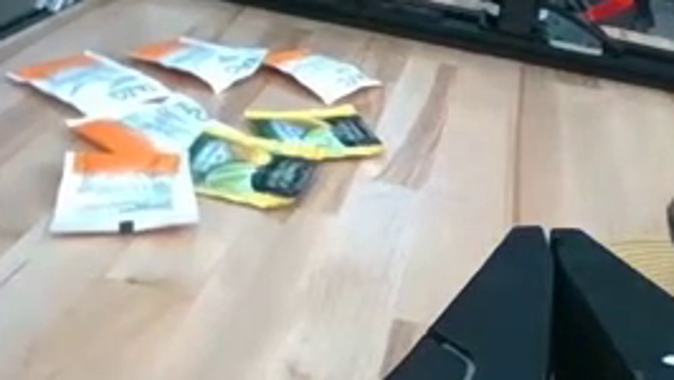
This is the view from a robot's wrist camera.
Could you figure out which of the loose packets at (188, 138) and the point at (619, 363) is farther away?
(1) the loose packets at (188, 138) (2) the point at (619, 363)
Answer: (1) the loose packets at (188, 138)
In this image, which is closer: the point at (584, 323) or the point at (411, 234)?
(1) the point at (584, 323) (2) the point at (411, 234)
Answer: (1) the point at (584, 323)
What's the depth to the point at (155, 259)?
(1) 41cm (2) 19cm (3) 90cm (4) 9cm
Answer: (1) 41cm
From where this photo was taken, how far away is the point at (480, 100)?
(1) 64cm (2) 123cm
Answer: (1) 64cm
Find the real distance, not the image one, between the loose packets at (188, 138) and the point at (584, 323).
(1) 25cm (2) 45cm (3) 80cm
Answer: (2) 45cm
i need the depth for the point at (44, 214)
(1) 44cm (2) 85cm
Answer: (1) 44cm
Where along the depth axis is the point at (171, 69), counting from the camera?
(1) 61cm (2) 103cm
Answer: (1) 61cm
